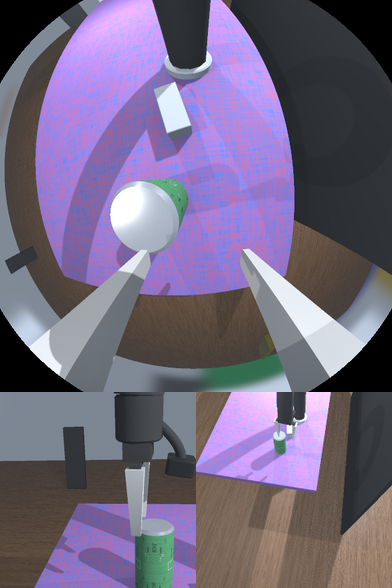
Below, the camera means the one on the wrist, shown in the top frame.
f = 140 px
What distance separates the block from the camera? Round it.
17 centimeters
What vertical jog, in the gripper's frame, puts the fingertips in line with the block? Round it.
15 centimeters up
Along the tool's pointing axis, how far past the tip is the can? Round it.
2 centimeters
The block is to the right of the end effector, true? Reply YES or NO.
NO
